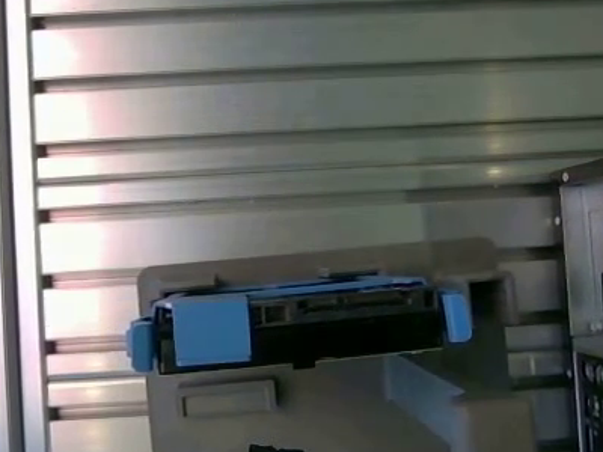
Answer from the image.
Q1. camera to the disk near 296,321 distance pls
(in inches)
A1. Roughly 8.2 inches.

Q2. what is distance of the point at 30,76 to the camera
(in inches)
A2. 13.8 inches from the camera.

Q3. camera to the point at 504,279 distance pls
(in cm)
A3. About 33.4 centimetres from the camera.

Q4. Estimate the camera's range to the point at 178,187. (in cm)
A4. Estimated at 35.9 centimetres.

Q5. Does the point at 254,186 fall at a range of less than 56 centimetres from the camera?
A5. yes

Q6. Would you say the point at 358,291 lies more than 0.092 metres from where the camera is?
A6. yes

